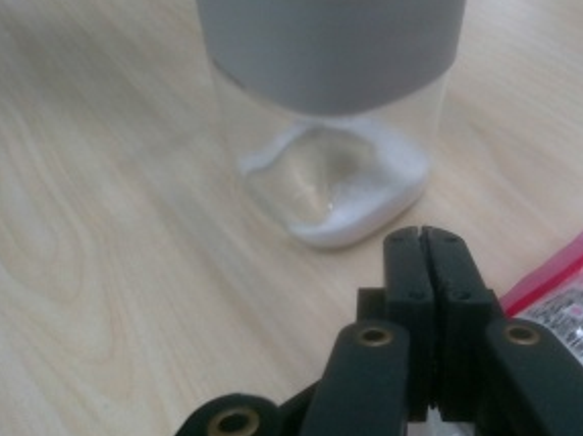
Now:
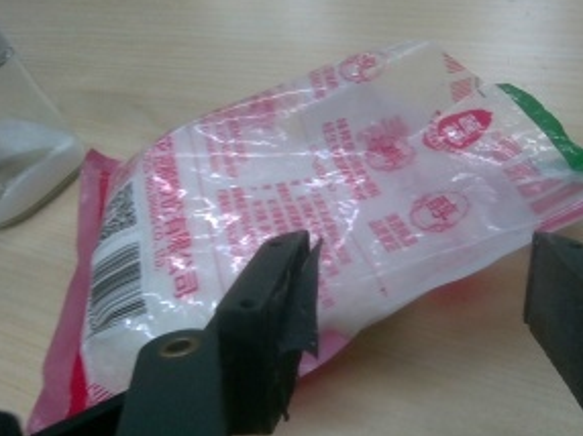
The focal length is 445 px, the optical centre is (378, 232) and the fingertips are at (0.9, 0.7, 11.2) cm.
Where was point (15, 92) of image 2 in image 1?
[421, 108]
